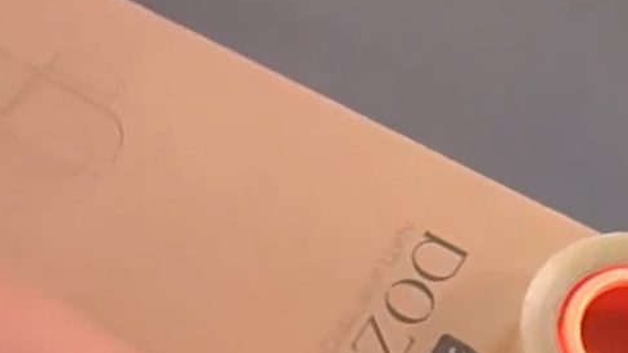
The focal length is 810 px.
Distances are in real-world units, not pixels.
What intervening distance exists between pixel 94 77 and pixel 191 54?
6.7cm

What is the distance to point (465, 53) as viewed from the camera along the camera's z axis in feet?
2.60

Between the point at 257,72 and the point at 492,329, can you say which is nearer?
the point at 492,329

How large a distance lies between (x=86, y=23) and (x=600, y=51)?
1.537ft

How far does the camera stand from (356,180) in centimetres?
51.4

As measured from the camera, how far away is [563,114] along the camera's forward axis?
81.7 cm

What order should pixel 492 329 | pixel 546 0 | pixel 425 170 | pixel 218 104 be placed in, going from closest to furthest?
1. pixel 492 329
2. pixel 425 170
3. pixel 218 104
4. pixel 546 0

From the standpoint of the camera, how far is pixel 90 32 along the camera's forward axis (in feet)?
1.96

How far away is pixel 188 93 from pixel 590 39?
0.41 meters

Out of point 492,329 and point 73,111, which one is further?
point 73,111

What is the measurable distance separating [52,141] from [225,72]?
12.0 cm

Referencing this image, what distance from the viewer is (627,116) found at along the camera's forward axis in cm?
80.4

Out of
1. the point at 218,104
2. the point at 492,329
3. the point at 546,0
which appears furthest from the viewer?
the point at 546,0

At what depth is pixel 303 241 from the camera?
0.50 meters

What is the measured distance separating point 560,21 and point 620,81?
3.66 inches

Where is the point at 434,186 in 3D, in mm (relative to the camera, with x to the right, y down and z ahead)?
(75, 6, 497)

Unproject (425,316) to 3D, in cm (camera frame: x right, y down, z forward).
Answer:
(6.4, 8.0, 45.9)

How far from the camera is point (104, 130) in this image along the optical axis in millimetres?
552

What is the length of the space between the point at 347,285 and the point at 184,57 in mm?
207

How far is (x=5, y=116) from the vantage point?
1.807ft

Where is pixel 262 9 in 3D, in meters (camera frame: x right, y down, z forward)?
(-0.082, -0.275, 1.381)

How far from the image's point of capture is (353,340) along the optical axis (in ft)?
1.51
